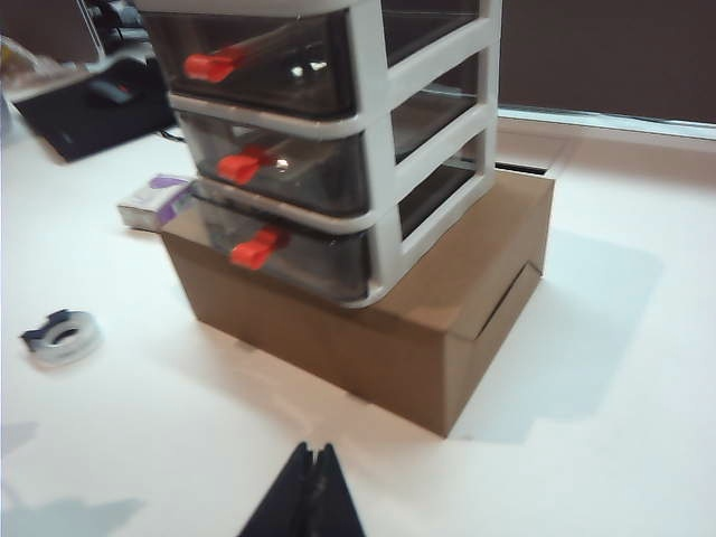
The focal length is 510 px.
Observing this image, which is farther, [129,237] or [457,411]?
[129,237]

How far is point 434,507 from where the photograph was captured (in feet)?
0.921

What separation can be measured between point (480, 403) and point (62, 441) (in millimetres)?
281

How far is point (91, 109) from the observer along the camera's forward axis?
0.838 metres

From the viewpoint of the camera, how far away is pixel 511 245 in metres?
0.319

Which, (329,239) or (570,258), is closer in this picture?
(329,239)

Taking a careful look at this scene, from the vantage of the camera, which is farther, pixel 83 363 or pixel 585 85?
pixel 585 85

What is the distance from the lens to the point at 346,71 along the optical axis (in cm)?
20.3

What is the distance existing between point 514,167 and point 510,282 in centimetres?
26.1

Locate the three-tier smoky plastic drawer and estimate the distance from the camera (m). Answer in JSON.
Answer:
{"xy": [336, 145], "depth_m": 0.225}

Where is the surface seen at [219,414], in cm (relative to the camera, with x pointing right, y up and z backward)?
(-9.8, -10.0, -34.7)

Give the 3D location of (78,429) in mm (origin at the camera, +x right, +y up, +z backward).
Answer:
(-196, -111, -351)

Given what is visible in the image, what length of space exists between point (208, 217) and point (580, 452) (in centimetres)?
26.2

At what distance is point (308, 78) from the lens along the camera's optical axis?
0.213 meters

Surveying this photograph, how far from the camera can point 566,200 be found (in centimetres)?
49.8

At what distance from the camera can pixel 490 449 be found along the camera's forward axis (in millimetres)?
304

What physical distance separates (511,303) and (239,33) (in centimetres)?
24.4

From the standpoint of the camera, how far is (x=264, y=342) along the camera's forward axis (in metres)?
0.376
